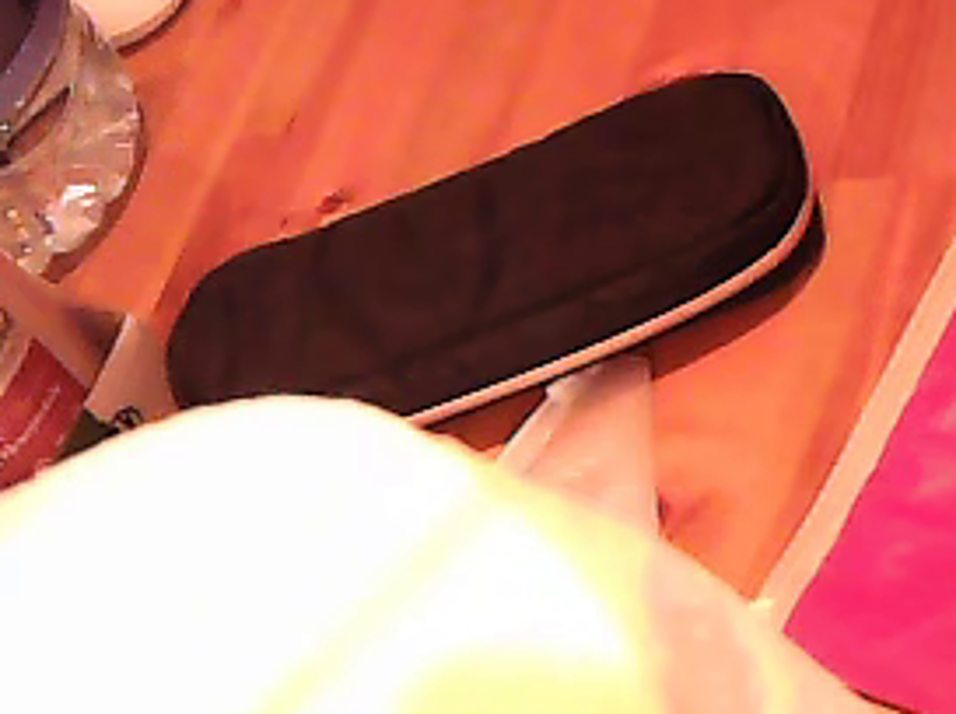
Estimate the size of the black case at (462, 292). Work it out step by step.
Physical span ≈ 23.4 cm
Endpoints: (180, 405), (807, 154)
Span in pixels = √((807 − 180)² + (405 − 154)²) = 675 px
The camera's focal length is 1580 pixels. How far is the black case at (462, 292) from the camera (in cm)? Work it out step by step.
Depth = focal length × physical span / span in pixels = 1580 × 23.4 / 675 = 54.8 cm
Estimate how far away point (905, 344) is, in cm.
51.3
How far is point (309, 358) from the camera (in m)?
0.551
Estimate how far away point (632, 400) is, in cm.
54.2
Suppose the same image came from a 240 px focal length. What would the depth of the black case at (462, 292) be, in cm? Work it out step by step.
Depth = focal length × physical span / span in pixels = 240 × 23.4 / 675 = 8.3 cm
